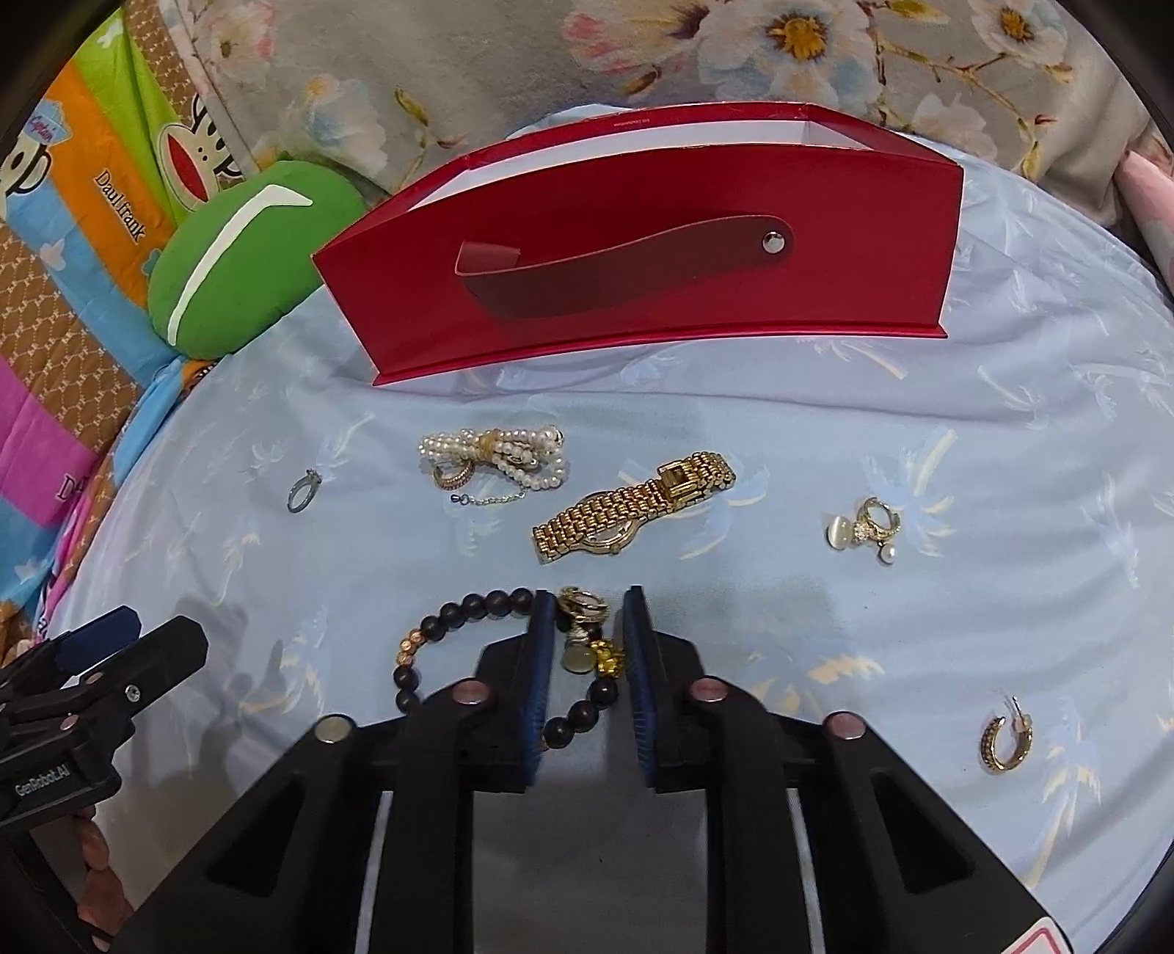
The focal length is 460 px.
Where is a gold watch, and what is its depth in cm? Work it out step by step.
Position in the image: (630, 505)
Endpoints: (537, 551), (733, 471)
Size in the image = √((733 - 537)² + (551 - 471)²) = 212 px
Real size ≈ 6.9 cm
Distance = focal length × real size / size in the image = 460 × 6.9 / 212 = 15.0 cm
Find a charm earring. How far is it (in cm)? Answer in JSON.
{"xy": [869, 525], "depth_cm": 12.3}
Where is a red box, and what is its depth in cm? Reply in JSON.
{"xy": [660, 243], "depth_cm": 15.4}
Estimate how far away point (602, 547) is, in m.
0.142
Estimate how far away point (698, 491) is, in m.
0.144
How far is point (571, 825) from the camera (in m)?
0.093
